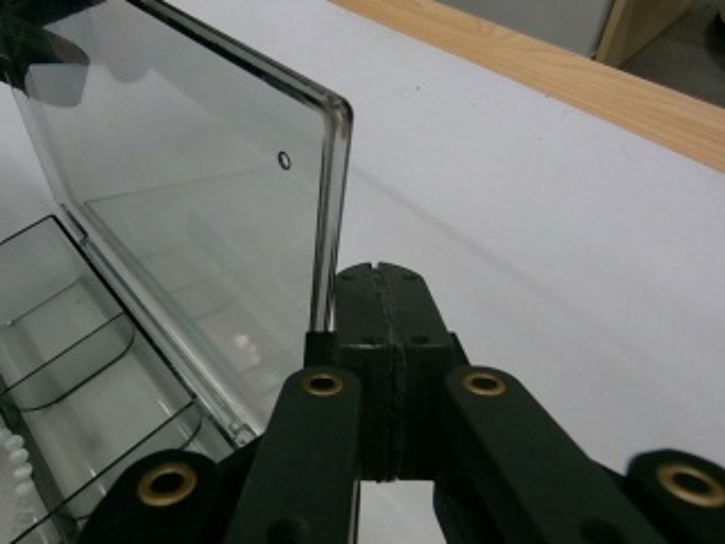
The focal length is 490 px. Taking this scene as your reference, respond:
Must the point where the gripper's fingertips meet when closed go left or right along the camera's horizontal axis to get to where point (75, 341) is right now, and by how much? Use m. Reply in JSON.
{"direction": "left", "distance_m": 0.143}

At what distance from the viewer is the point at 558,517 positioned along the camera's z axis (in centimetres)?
4.9

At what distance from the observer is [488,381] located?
0.07 meters

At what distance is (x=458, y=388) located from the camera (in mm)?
70

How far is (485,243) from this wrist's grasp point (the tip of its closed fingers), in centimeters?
16.6

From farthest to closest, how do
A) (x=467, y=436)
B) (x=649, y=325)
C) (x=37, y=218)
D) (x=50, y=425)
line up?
(x=37, y=218) > (x=649, y=325) > (x=50, y=425) > (x=467, y=436)

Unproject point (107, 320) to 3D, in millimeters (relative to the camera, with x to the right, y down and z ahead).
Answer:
(-128, 25, 240)

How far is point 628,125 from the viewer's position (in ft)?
1.16

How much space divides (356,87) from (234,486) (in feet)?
1.12

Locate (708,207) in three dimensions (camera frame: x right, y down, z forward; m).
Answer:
(0.185, -0.035, 0.274)

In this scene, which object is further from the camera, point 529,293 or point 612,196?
point 612,196

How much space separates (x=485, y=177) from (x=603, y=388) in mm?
136

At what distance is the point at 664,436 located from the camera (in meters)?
0.20

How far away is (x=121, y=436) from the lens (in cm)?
20.3

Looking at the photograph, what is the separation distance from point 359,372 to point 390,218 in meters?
0.20

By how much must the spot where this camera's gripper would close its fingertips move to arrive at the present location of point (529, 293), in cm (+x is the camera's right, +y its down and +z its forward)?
(7.9, 0.4, 13.1)

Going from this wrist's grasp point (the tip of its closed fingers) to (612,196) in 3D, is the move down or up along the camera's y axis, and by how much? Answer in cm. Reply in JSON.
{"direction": "up", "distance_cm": 4.9}

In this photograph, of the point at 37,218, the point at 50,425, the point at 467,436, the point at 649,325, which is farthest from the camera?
the point at 37,218

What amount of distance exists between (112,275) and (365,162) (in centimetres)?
16.7

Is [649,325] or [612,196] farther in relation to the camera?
[612,196]

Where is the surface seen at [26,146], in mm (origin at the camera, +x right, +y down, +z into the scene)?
(-239, -89, 333)

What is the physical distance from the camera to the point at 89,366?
0.735 feet

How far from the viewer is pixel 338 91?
0.36 metres

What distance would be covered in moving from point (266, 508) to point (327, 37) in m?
0.42

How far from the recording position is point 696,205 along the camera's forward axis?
0.902ft

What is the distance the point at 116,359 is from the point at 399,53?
0.30 metres

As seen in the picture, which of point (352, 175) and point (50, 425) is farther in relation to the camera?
point (352, 175)
